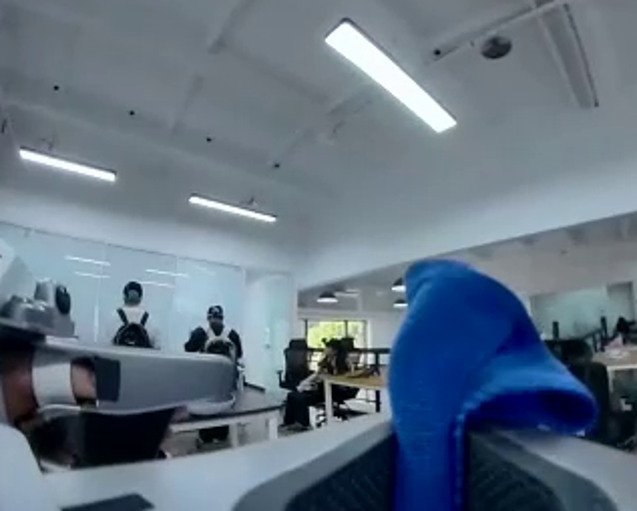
### Find the distance between the surface at x=193, y=320 and the camera.
4.85 m.

### Estimate the distance from the camera to the surface at x=559, y=345.
1.39 m.

### Is the surface at x=575, y=73 nearer to the camera than the surface at x=473, y=206, or the other way round?
The surface at x=575, y=73.

### For this image, determine the depth of the surface at x=537, y=89.
2.42 m.

### dist the surface at x=537, y=89 to the surface at x=473, y=206?
1.55 m.

### which one closer to camera, the surface at x=489, y=220 or the surface at x=306, y=240?
The surface at x=489, y=220.

### The surface at x=193, y=320 to the surface at x=575, y=73, how far?
5.88 m.

